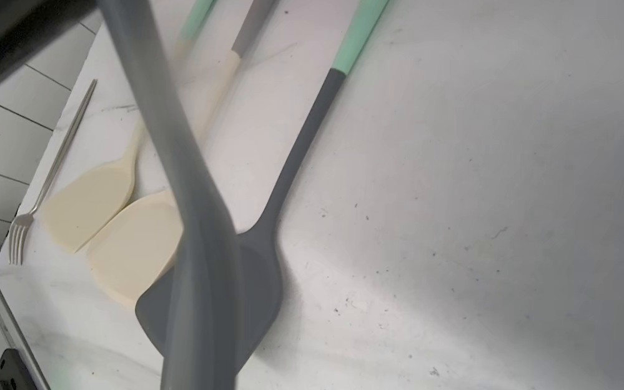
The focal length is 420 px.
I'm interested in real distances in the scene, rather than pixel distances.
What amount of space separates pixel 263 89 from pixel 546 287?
0.217 m

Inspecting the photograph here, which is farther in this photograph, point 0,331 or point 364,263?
point 0,331

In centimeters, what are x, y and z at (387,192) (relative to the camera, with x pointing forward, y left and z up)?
(26.0, -4.1, 0.0)

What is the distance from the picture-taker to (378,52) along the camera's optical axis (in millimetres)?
292

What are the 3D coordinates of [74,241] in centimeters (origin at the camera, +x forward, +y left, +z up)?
(33.2, 20.9, -3.7)

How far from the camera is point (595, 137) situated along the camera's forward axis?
8.90 inches

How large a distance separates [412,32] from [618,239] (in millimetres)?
150

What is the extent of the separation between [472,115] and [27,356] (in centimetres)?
44.7

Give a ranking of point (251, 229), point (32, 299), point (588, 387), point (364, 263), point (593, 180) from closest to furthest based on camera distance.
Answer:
point (588, 387) → point (593, 180) → point (364, 263) → point (251, 229) → point (32, 299)

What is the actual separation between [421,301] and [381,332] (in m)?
0.026

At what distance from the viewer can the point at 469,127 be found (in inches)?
9.91

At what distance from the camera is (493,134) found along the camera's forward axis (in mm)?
245

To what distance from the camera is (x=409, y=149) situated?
263mm

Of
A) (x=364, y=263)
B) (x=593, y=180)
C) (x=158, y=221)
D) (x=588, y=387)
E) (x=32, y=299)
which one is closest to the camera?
(x=588, y=387)

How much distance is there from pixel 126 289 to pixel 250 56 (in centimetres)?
20.0

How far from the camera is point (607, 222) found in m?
0.213

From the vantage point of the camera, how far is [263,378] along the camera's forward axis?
258 millimetres

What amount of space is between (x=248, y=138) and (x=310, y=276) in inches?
4.53

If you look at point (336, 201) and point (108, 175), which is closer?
point (336, 201)

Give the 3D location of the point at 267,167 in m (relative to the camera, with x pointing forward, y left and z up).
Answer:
(0.306, 0.034, 0.018)

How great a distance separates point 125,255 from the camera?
311 millimetres

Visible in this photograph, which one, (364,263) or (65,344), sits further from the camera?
(65,344)

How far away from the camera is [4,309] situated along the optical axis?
425 millimetres
